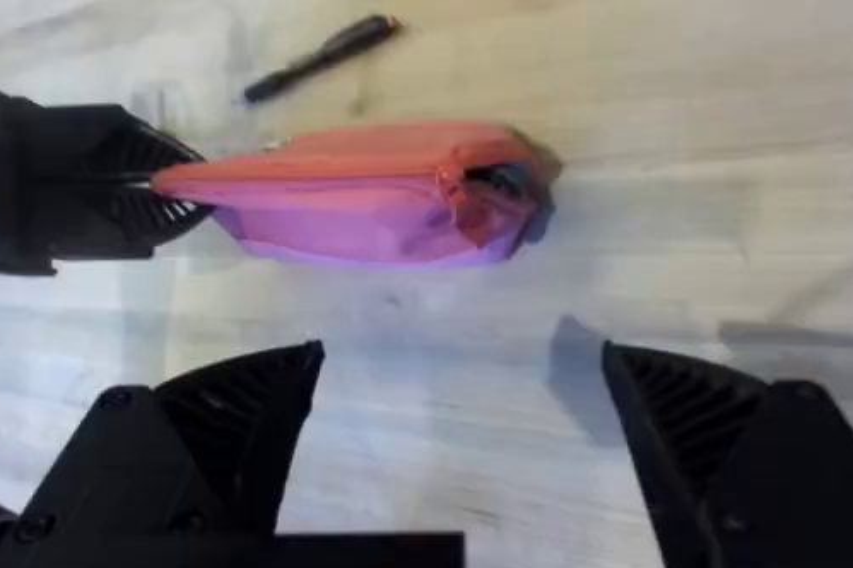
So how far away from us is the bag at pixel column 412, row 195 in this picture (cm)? 29.6 cm or so.
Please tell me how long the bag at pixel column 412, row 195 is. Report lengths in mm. Looks like 220 mm.
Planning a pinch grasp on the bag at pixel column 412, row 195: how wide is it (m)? About 0.076 m.
